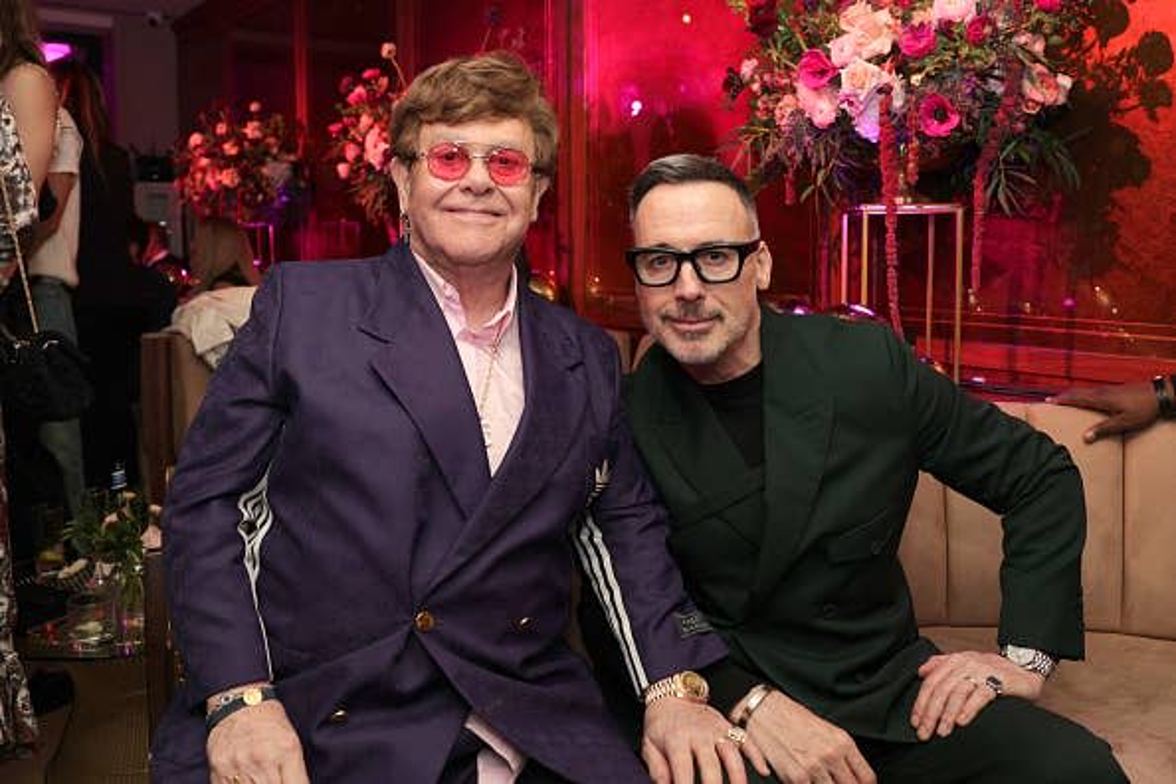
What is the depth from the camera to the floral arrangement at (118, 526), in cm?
268.6
